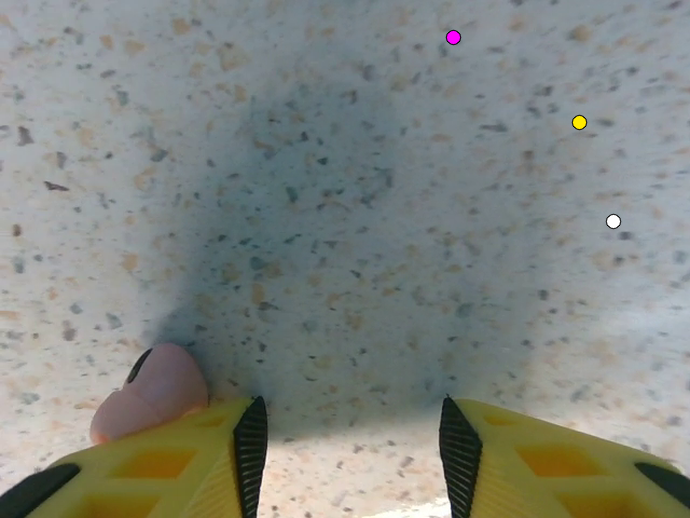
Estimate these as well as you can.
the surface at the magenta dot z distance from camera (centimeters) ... 7.8
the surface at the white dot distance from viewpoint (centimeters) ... 8.9
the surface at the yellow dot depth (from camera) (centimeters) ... 8.3
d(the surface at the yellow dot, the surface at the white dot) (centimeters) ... 2.3
